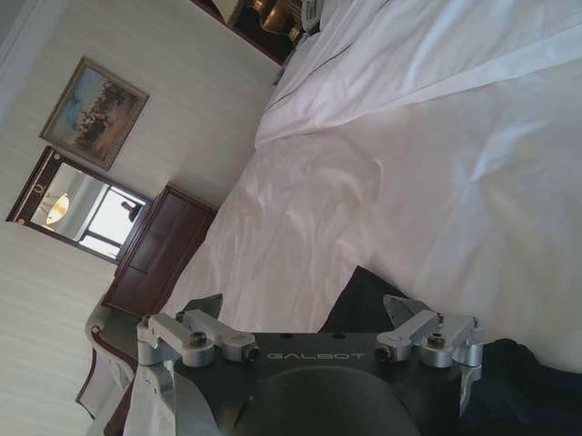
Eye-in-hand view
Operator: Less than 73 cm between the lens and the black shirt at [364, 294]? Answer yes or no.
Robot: yes
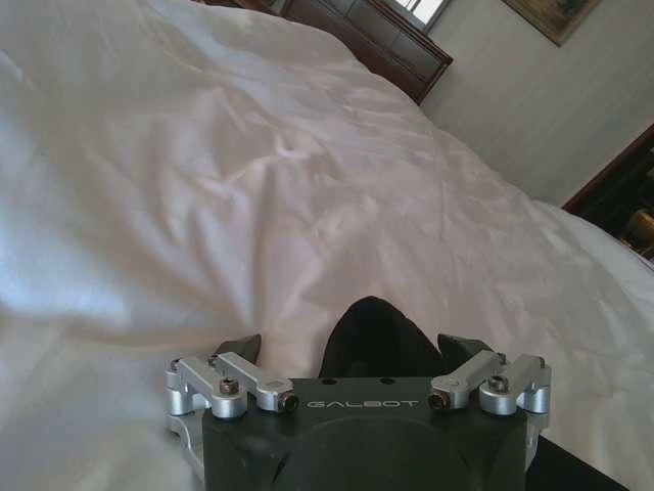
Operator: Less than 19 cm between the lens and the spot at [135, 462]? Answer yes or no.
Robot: yes
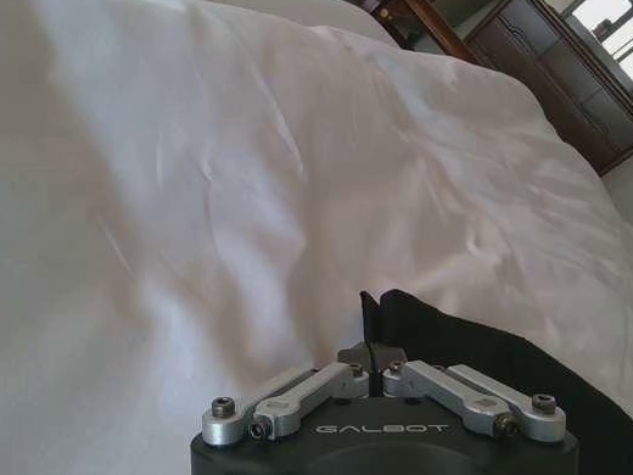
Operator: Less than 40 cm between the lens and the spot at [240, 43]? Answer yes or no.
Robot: yes
